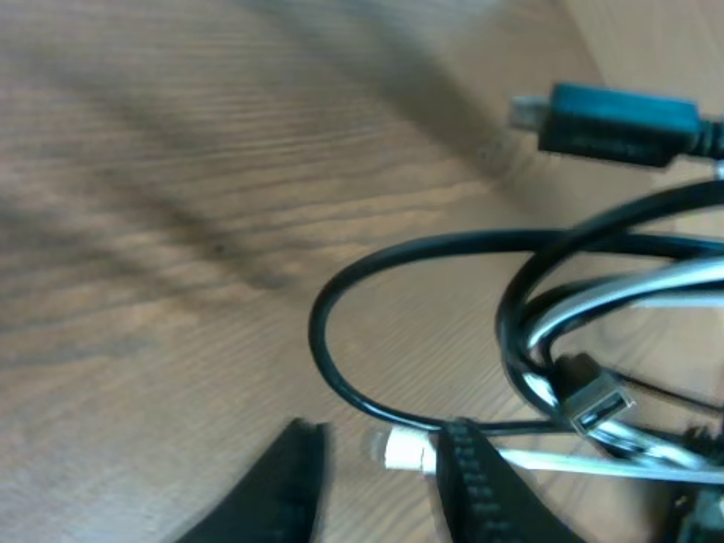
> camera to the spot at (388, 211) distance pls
approximately 379 mm
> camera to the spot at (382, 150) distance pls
approximately 400 mm
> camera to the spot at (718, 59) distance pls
approximately 762 mm
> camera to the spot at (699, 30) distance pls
approximately 765 mm
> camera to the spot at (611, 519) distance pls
approximately 437 mm
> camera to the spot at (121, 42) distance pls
approximately 281 mm
